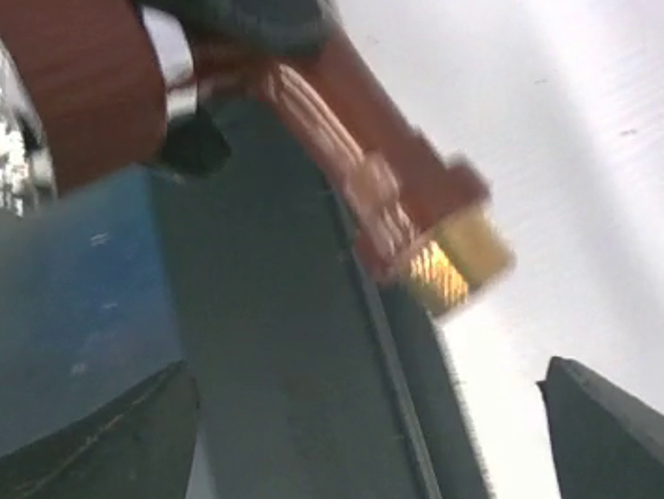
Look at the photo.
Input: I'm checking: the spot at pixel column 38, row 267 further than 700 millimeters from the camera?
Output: Nope
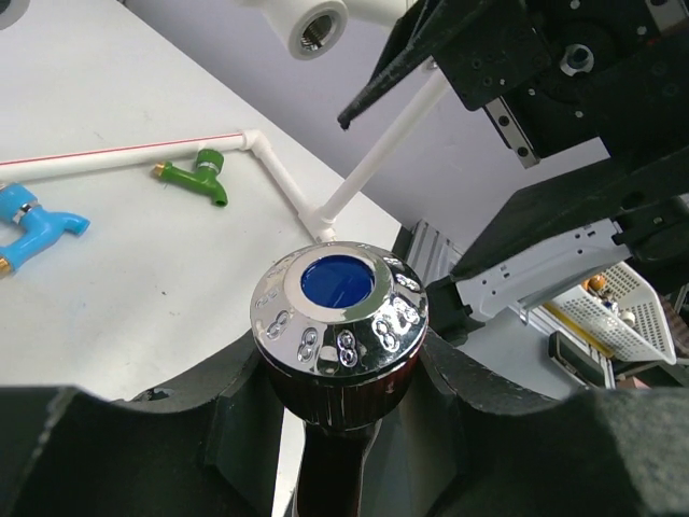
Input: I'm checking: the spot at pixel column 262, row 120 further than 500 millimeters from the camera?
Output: Yep
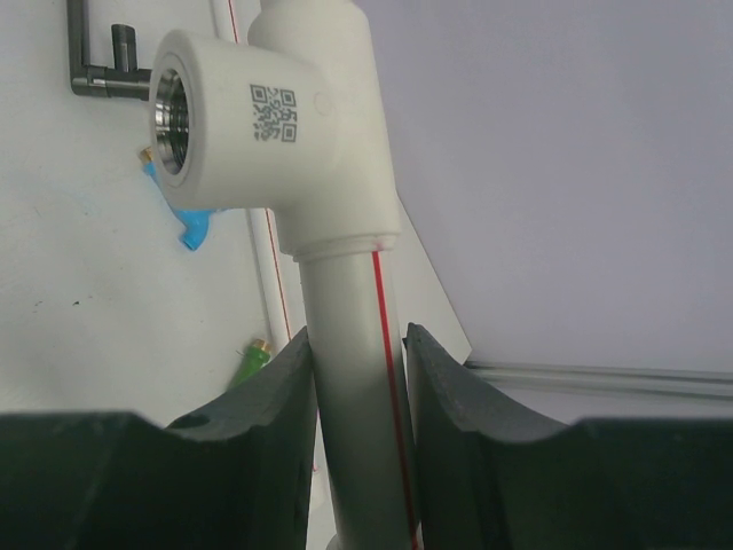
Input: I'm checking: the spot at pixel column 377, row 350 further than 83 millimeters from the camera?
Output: Yep
